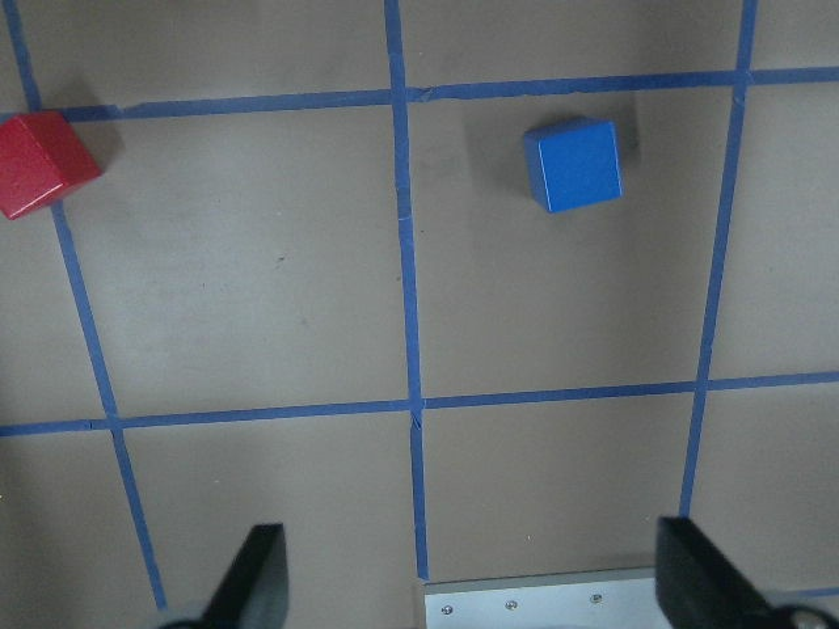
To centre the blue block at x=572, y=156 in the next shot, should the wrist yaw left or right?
right

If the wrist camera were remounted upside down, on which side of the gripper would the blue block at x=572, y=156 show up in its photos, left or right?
left

